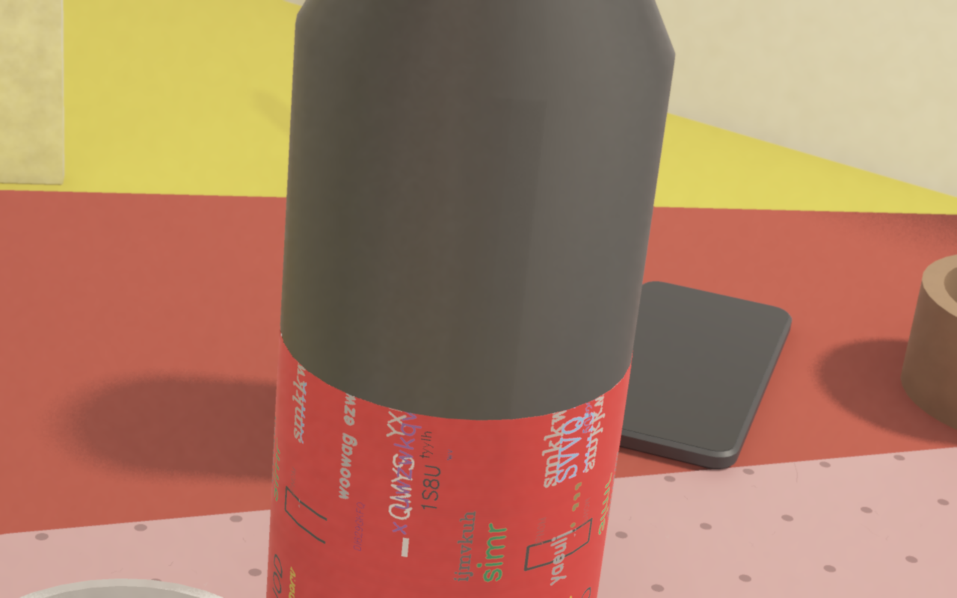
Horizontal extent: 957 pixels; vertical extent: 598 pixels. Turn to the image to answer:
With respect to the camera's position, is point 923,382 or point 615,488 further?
point 923,382

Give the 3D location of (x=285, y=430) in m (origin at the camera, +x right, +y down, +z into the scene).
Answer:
(-0.047, 0.032, 0.438)

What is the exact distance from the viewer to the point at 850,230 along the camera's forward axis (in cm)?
94.6

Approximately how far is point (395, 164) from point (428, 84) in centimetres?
2.0

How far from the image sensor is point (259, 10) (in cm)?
435.4

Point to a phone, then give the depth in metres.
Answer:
(698, 373), 0.761 metres

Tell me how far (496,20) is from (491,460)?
103 mm

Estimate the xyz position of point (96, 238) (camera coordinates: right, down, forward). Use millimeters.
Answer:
(-182, -29, 850)

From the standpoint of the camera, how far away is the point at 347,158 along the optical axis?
391 millimetres

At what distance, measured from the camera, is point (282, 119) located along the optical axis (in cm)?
369.0

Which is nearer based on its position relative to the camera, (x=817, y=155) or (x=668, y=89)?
(x=668, y=89)

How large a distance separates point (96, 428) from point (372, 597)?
0.945 ft

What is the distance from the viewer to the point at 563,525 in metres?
0.43

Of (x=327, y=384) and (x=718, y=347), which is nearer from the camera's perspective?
(x=327, y=384)

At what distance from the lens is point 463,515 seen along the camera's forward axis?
0.42 meters

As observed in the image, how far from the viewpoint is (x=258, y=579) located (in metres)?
0.61

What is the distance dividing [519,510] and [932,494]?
1.083 ft

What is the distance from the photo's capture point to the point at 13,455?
0.67 m
